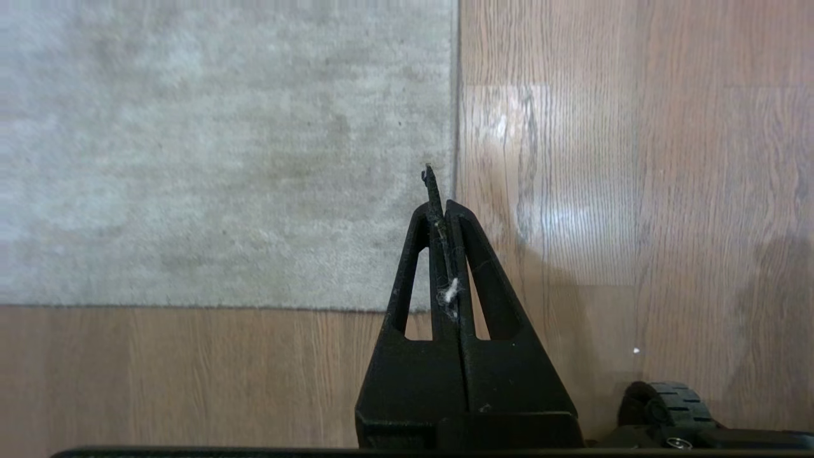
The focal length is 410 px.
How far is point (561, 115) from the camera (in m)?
0.614
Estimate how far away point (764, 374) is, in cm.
61.0
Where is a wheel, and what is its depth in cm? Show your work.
Position in the image: (659, 402)
Edges: (621, 402), (706, 406)
Span in the image = sqrt((706 - 621)^2 + (406 - 402)^2) = 85 px
Physical span: about 10.9 cm
Distance from the camera = focal length * physical span / span in the image = 410 * 10.9 / 85 = 52.6 cm
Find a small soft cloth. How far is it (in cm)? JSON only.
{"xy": [227, 129], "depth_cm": 61.7}
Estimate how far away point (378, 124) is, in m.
0.608
